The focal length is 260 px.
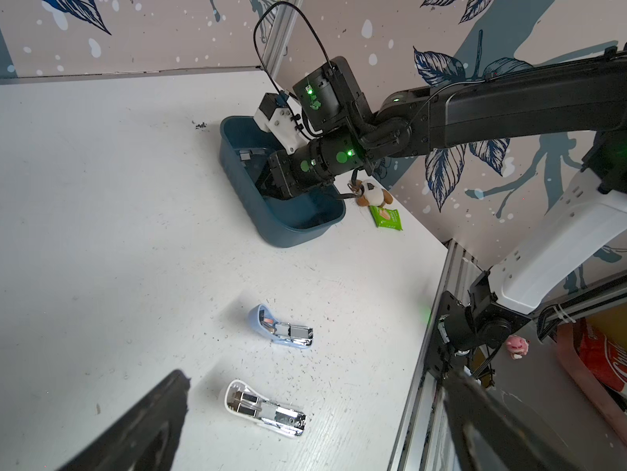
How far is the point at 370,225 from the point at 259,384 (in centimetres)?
38.6

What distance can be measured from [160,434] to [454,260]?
73.1cm

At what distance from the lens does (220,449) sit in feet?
0.883

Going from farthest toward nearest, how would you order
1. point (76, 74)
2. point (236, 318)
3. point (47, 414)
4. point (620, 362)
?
point (620, 362), point (76, 74), point (236, 318), point (47, 414)

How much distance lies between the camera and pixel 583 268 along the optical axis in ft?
2.033

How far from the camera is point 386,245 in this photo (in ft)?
1.918

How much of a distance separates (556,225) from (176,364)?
468 millimetres

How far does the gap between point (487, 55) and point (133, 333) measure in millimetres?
732

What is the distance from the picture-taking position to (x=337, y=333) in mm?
405

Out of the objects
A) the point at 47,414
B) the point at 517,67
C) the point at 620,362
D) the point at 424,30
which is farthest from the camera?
the point at 620,362

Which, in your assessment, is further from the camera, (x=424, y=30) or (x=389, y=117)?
(x=424, y=30)

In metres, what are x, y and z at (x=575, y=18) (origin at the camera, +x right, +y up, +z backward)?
(0.446, 0.345, -0.437)

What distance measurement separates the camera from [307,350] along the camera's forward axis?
14.47 inches

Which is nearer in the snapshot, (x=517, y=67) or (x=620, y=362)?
(x=517, y=67)

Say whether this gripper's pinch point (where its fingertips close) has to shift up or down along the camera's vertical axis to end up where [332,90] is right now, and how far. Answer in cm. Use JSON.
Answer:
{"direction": "up", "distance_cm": 20.8}

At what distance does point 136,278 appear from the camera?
0.316 m

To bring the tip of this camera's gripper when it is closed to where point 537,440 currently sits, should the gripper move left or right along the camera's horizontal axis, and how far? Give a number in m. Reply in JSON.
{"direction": "right", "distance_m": 0.055}

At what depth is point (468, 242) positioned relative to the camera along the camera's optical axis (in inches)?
28.54

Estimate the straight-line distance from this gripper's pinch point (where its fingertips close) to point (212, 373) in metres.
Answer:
0.253

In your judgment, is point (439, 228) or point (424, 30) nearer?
point (424, 30)

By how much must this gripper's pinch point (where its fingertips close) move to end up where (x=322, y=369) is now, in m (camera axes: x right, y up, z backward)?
(0.013, -0.120, -0.268)

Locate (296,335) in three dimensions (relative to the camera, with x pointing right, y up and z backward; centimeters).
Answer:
(-2.2, -12.4, -35.5)

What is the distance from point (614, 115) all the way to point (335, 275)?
0.366 meters

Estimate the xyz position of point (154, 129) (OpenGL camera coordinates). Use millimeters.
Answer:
(-270, 169, -451)

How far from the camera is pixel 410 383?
16.46 inches

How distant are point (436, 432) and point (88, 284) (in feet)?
1.609

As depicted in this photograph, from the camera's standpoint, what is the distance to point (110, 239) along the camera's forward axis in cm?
32.6
